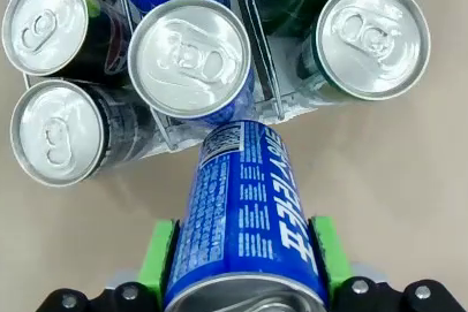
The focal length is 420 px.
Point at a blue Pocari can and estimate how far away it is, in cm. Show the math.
Location: (189, 62)
Edge pixels: (128, 64), (250, 59)
Apparent size = √((250 - 128)² + (64 - 59)²) = 122 px
Actual size ≈ 5.1 cm
Distance = focal length × actual size / apparent size = 420 × 5.1 / 122 = 17.6 cm
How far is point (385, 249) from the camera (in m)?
0.314
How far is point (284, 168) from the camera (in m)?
0.172
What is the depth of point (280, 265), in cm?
10.4
